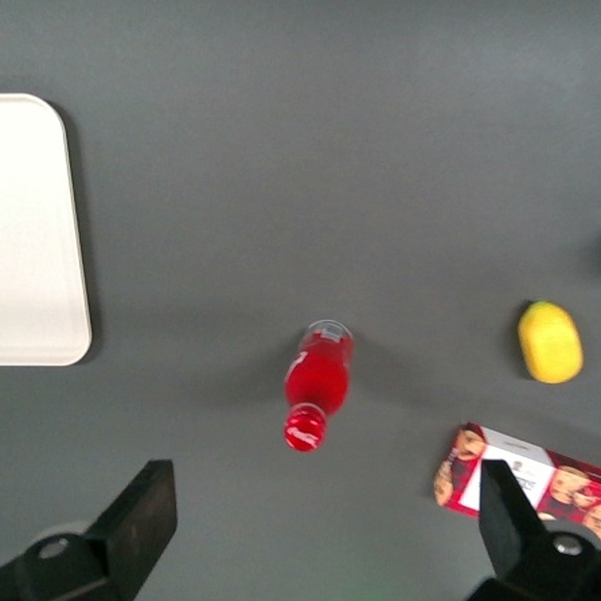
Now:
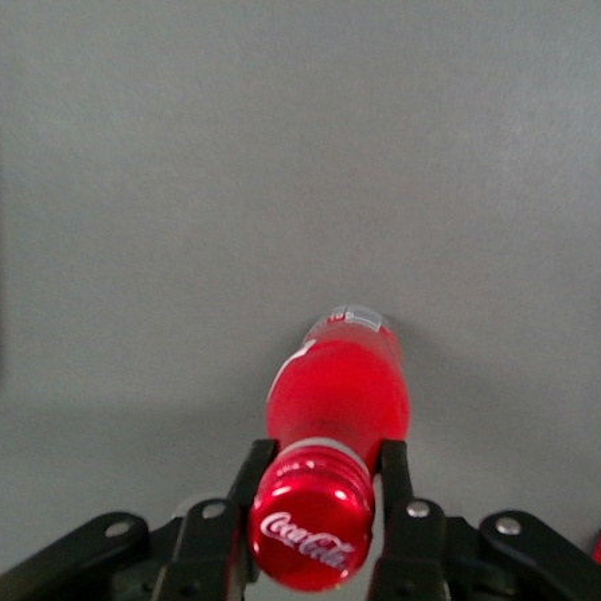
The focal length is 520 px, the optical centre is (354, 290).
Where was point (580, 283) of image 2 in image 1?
[450, 287]
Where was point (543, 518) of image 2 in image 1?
[426, 419]
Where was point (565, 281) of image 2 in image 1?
[441, 286]
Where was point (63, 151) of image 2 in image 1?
[132, 204]
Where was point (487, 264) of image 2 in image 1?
[395, 275]
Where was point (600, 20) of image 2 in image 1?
[467, 126]
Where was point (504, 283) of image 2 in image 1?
[405, 286]
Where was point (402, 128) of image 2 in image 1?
[344, 193]
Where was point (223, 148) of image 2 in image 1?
[233, 204]
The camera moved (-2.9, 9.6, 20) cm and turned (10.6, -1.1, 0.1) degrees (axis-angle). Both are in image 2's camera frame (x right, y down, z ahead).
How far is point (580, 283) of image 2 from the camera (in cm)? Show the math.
Same point in image 1: (450, 287)
Lens distortion: small
With the camera's turn undone = (450, 287) rotated by (-10.6, 1.1, -0.1) degrees = (462, 384)
Shift in x = 462 − 580 = -118 px
Pixels from centre = 462 − 354 = 108 px
Depth = (focal length × move right − pixels from centre × move ahead) ÷ shift = (520 × (-2.9) − 108 × 20) ÷ (-118) = (-1508 − 2160) ÷ (-118) = -3668 ÷ (-118) = 31.1 cm
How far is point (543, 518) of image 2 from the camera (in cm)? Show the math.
Same point in image 1: (426, 419)
Lens distortion: small
With the camera's turn undone = (426, 419) rotated by (-10.6, 1.1, -0.1) degrees = (442, 528)
Shift in x = 442 − 543 = -101 px
Pixels from centre = 442 − 354 = 88 px
Depth = (focal length × move right − pixels from centre × move ahead) ÷ shift = (520 × (-2.9) − 88 × 20) ÷ (-101) = (-1508 − 1760) ÷ (-101) = -3268 ÷ (-101) = 32.4 cm
